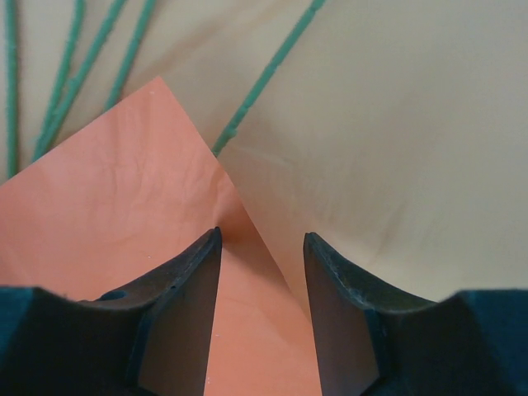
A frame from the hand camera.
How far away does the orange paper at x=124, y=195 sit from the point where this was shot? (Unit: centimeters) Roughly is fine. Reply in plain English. It's 17 centimeters away.
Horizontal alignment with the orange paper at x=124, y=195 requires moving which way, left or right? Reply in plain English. My answer: left.
